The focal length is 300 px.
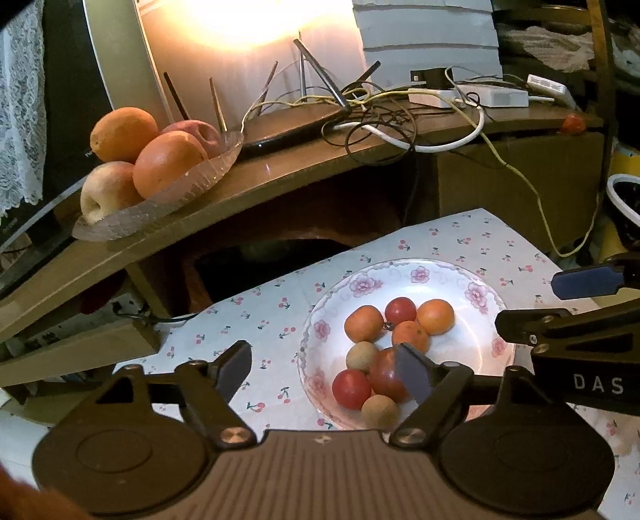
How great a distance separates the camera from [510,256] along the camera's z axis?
0.992 ft

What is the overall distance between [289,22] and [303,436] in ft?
2.414

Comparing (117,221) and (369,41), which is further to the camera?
(369,41)

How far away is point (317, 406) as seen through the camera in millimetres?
210

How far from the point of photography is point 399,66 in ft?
1.754

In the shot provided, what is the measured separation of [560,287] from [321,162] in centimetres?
25.5

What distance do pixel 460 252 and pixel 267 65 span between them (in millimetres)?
566

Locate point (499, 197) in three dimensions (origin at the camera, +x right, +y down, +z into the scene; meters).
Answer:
(0.270, -0.121, 0.383)

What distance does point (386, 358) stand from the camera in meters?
0.213

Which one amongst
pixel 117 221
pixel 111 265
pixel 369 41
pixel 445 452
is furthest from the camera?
pixel 369 41

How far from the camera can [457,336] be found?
247 mm

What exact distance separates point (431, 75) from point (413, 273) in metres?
0.406

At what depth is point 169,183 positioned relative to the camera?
10.02 inches

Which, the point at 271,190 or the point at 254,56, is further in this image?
the point at 254,56

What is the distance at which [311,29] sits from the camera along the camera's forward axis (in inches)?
19.36

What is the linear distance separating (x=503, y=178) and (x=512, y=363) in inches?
11.96

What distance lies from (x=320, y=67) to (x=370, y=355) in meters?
0.464

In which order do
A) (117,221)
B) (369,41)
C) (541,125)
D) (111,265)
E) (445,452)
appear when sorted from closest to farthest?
(445,452) < (117,221) < (111,265) < (541,125) < (369,41)

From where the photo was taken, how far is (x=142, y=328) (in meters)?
0.323

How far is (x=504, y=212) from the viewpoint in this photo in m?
0.400

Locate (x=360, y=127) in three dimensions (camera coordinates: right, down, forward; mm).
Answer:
(51, -199, 359)

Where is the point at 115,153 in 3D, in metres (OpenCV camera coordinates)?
(-0.246, -0.148, 0.268)

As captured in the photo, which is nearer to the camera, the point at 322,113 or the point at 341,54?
the point at 322,113
